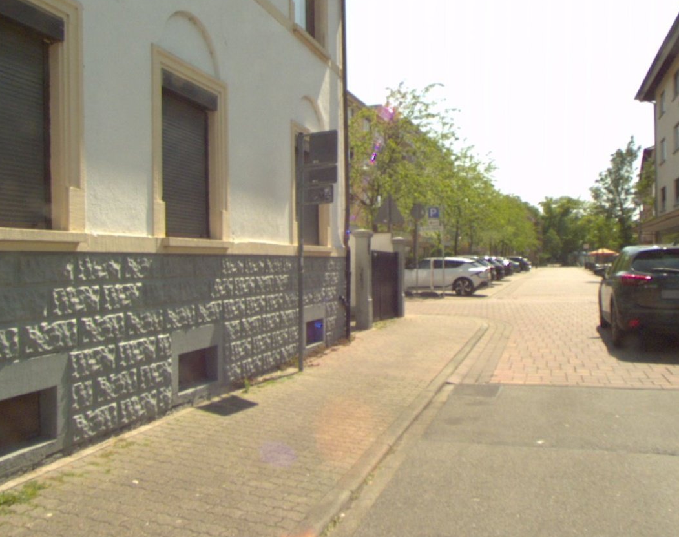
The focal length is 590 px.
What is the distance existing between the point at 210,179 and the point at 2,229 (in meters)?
2.54

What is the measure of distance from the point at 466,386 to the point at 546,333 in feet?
18.8

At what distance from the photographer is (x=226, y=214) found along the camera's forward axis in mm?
6324

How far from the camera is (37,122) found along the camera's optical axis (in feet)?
13.4

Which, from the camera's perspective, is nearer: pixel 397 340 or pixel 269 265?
pixel 269 265

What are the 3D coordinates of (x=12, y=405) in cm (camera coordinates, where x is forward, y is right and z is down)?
(372, -208, 87)

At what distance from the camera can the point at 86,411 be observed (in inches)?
171

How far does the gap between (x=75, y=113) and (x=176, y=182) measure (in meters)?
1.48

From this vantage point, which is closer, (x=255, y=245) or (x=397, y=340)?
(x=255, y=245)

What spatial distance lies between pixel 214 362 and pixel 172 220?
1510 millimetres

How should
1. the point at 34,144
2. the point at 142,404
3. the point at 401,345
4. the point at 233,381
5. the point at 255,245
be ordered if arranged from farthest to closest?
1. the point at 401,345
2. the point at 255,245
3. the point at 233,381
4. the point at 142,404
5. the point at 34,144

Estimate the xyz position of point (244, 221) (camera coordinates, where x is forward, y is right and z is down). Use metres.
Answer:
(6.72, -1.10, -0.53)

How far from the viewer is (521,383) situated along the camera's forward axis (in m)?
8.15

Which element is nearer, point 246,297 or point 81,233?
point 81,233

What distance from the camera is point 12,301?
3.74 meters

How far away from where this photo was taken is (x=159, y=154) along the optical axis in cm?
543

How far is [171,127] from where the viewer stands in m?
5.62

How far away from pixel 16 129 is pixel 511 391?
6.29 meters

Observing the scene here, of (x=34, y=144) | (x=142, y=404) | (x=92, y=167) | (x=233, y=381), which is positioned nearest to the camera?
(x=34, y=144)

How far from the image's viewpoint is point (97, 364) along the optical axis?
446 cm

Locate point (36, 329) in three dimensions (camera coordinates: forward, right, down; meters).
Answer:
(3.93, -2.04, 0.40)

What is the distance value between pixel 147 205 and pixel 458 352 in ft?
22.8

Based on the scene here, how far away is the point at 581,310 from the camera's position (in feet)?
57.5
